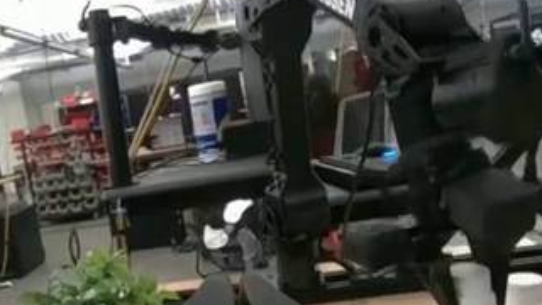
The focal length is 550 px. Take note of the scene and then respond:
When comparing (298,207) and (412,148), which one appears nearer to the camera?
(412,148)

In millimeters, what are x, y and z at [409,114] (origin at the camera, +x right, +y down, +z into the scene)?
(108, -29, 465)

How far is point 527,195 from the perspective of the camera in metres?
0.432

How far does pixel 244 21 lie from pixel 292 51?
7.5cm

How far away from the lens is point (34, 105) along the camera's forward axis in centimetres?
414.3

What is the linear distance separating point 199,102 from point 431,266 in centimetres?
97.3

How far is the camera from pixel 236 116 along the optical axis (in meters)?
1.332

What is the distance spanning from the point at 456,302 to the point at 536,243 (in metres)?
0.275

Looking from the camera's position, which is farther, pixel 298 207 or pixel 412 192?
pixel 298 207

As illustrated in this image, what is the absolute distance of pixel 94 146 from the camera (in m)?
3.630

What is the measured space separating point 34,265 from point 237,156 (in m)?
2.752

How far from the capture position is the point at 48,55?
13.646 ft

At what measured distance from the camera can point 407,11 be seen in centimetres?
44.7

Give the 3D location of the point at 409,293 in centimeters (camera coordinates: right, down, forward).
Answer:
(16.3, 17.0, 67.5)

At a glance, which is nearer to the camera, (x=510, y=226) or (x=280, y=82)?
(x=510, y=226)

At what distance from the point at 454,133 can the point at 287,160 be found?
253mm

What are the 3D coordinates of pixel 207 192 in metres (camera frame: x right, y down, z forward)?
(-0.120, 0.075, 1.025)

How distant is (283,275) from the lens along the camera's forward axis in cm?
68.9

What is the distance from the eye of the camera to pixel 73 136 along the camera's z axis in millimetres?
3618

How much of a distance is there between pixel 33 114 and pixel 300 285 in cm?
397.1

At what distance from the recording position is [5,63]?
409.3 centimetres
